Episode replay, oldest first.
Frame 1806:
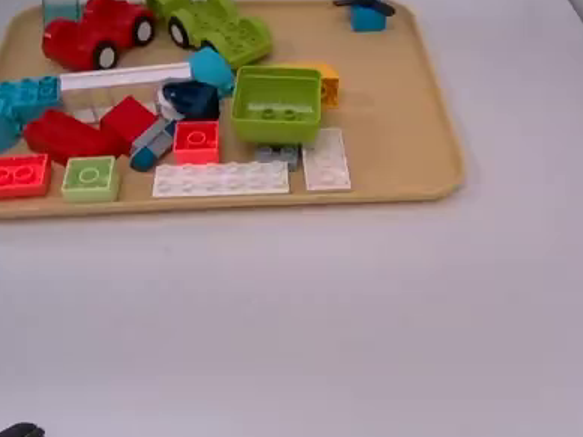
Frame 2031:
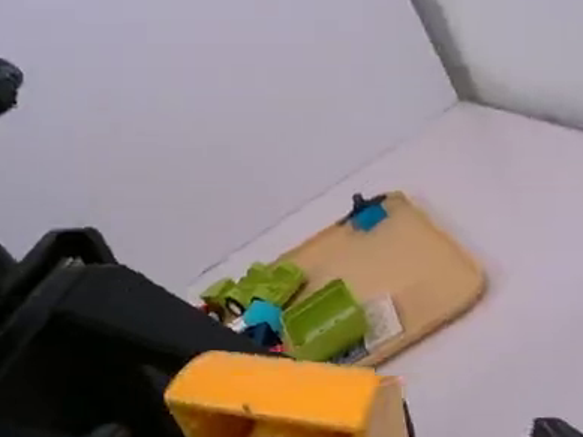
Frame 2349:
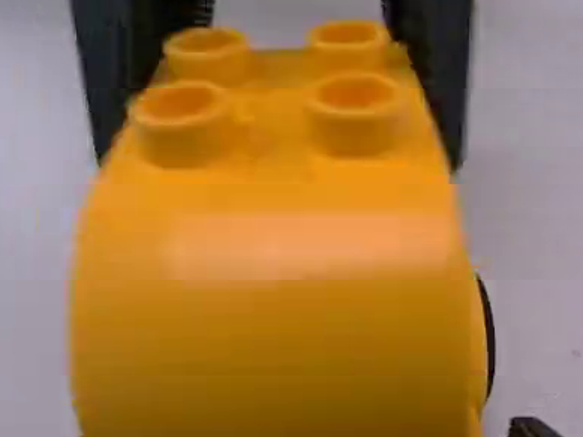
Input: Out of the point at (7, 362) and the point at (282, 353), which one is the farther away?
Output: The point at (7, 362)
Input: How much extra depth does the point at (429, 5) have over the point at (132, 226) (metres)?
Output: 0.020 m
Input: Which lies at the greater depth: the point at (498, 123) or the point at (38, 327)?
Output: The point at (498, 123)
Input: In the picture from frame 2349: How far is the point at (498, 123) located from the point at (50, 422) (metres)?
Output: 0.156 m
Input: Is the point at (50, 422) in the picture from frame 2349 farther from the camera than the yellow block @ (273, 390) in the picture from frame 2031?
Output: Yes
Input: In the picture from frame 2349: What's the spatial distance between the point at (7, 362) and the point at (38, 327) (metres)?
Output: 0.010 m
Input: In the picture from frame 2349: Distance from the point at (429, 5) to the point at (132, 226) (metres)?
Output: 0.044 m
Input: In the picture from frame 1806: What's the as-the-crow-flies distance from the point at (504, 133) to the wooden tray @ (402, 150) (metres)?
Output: 0.093 m
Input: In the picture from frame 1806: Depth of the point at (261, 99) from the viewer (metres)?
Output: 0.465 m
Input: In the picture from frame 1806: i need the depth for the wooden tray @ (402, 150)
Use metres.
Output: 0.464 m
